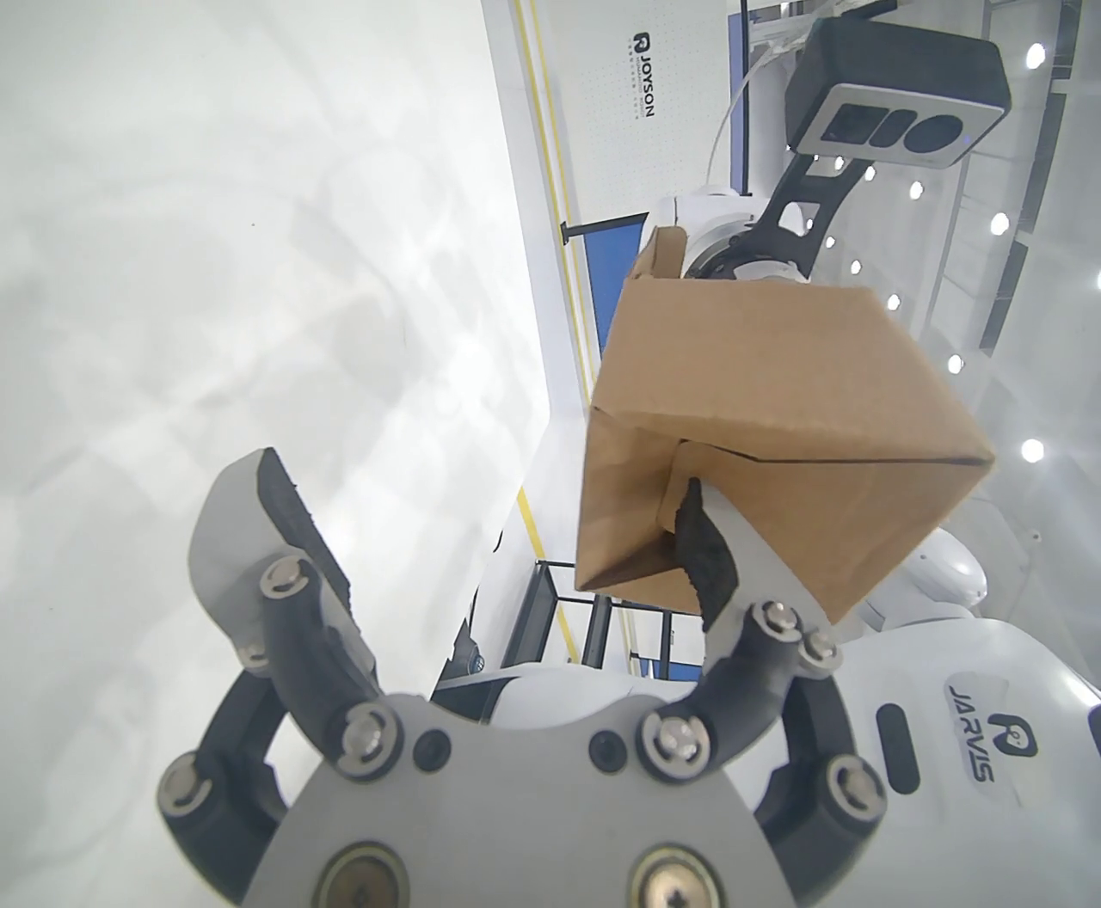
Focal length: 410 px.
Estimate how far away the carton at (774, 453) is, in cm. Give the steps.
Physical size ≈ 8.5 cm
Endpoints: (591, 400), (956, 506)
Apparent size = √((956 − 591)² + (506 − 400)²) = 380 px
Depth = focal length × physical size / apparent size = 410 × 8.5 / 380 = 9.2 cm
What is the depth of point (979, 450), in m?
0.077
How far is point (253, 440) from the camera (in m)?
0.222
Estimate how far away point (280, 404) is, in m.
0.239
